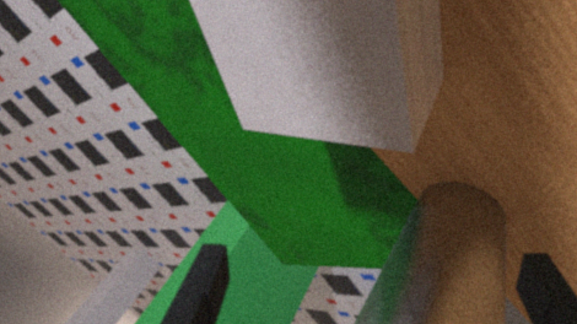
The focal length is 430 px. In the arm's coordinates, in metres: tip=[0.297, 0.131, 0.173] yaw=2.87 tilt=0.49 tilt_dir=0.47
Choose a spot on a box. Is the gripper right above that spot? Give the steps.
Box: at (324, 15)
Spot straight below the gripper: (457, 49)
Error right in the picture: about -0.042 m
Error up in the picture: about 0.036 m
Picture right, in the arm's axes = (cos(yaw), sin(yaw)) = (cos(2.87), sin(2.87)) = (-0.963, 0.268)
Picture up, in the arm's axes = (-sin(yaw), cos(yaw)) = (-0.268, -0.963)
Move = error right * picture right + error up * picture up = -0.042 * (-0.963, 0.268) + 0.036 * (-0.268, -0.963) = (0.031, -0.046) m
Goal = tip + move = (0.297, 0.131) + (0.031, -0.046) = (0.328, 0.085) m
Length of the move = sqrt(0.031^2 + (-0.046)^2) = 0.055 m
Lined up (within 0.02 m)? 0.055 >= 0.02, so no
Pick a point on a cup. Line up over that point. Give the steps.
Cup: at (437, 307)
Spot straight below the gripper: (457, 49)
Error right in the picture: about 0.021 m, after correcting for the viewing angle (in raw pixels, the point is left of the landing spot)
Error up in the picture: about -0.077 m
Picture right, in the arm's axes = (cos(yaw), sin(yaw)) = (cos(2.87), sin(2.87)) = (-0.963, 0.268)
Picture up, in the arm's axes = (-sin(yaw), cos(yaw)) = (-0.268, -0.963)
Move = error right * picture right + error up * picture up = 0.021 * (-0.963, 0.268) + (-0.077) * (-0.268, -0.963) = (0.000, 0.080) m
Goal = tip + move = (0.297, 0.131) + (0.000, 0.080) = (0.297, 0.211) m
Length of the move = sqrt(0.000^2 + 0.080^2) = 0.080 m
Lined up before the move (within 0.02 m)? 0.080 >= 0.02, so no
